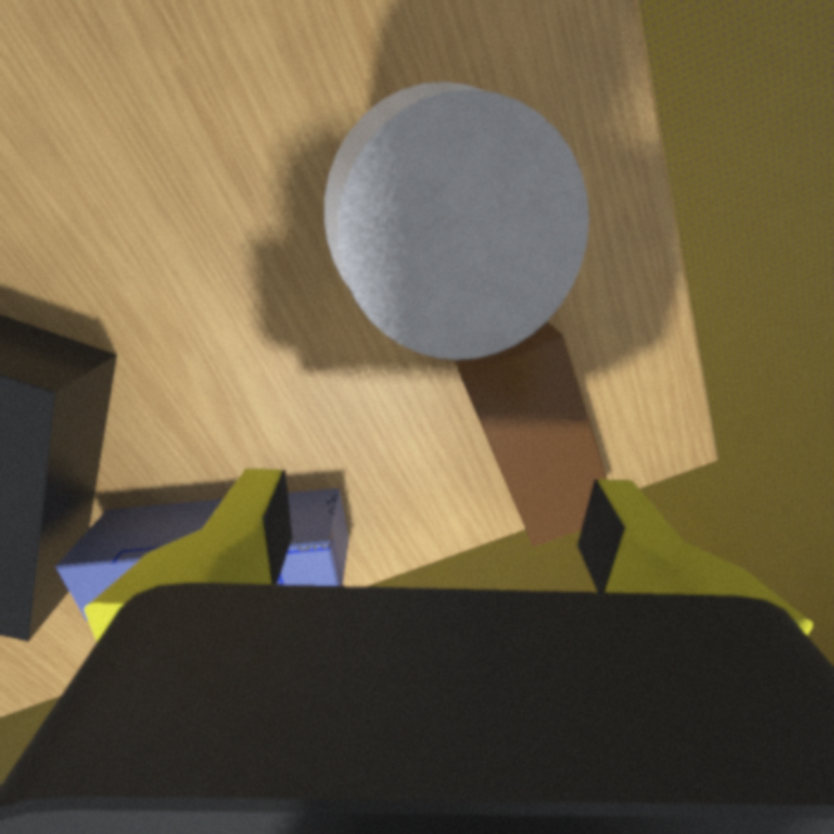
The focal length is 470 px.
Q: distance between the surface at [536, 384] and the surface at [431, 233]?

11.2 centimeters.

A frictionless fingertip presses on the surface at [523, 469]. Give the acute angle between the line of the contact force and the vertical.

0 degrees.

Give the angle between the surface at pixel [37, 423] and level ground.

0 degrees.

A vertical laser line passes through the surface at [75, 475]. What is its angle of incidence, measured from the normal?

90 degrees.

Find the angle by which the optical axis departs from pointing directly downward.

26 degrees.

